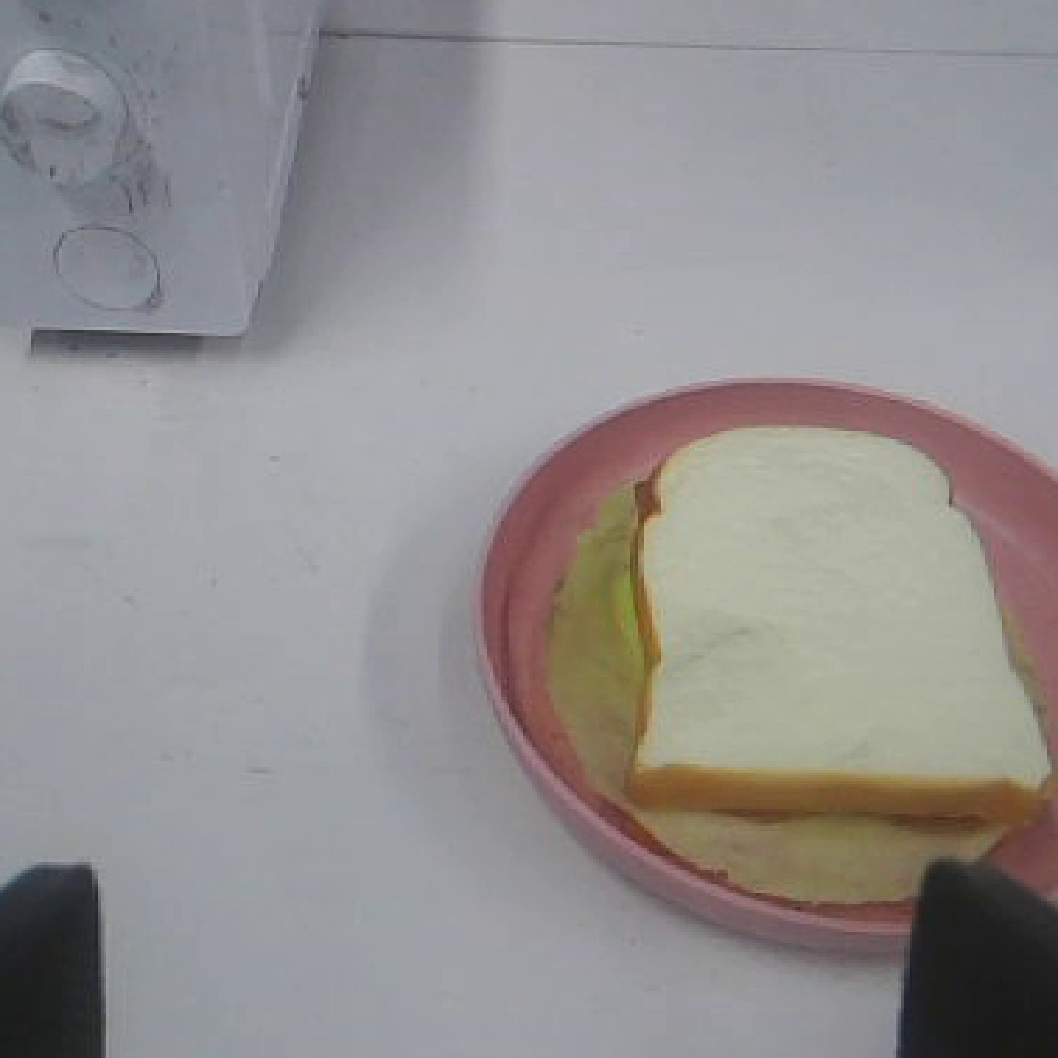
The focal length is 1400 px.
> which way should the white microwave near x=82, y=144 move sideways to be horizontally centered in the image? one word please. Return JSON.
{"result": "right"}
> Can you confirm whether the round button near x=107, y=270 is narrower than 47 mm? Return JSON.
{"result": true}
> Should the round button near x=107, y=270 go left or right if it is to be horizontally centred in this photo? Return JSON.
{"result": "right"}
